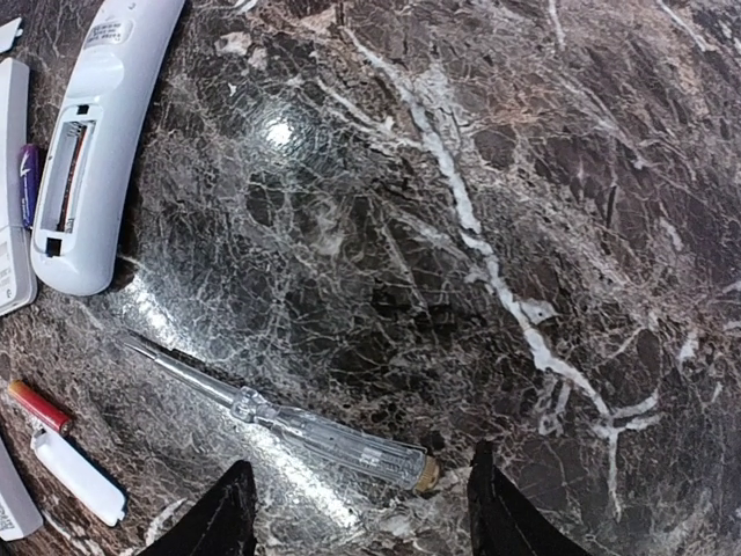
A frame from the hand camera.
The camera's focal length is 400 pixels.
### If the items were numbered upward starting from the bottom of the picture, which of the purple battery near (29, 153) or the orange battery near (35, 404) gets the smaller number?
the orange battery

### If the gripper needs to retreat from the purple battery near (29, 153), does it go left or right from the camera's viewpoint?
right

